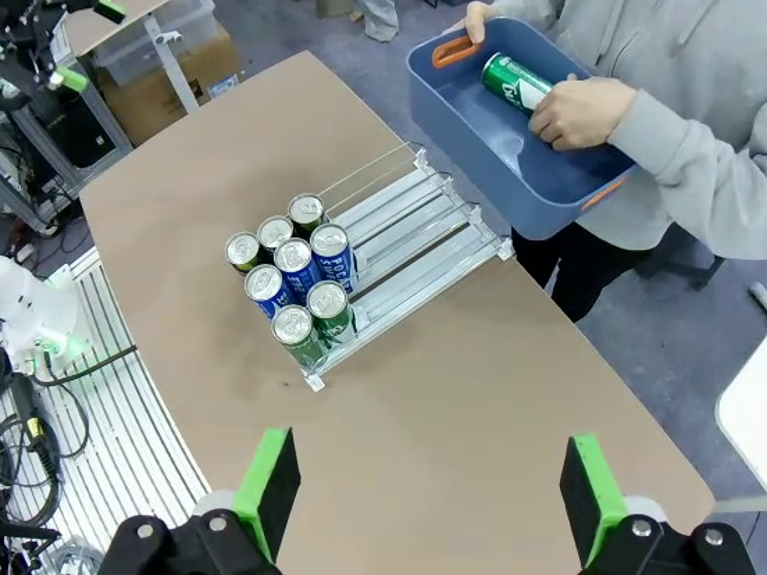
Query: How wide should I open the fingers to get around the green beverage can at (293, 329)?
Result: 46mm.
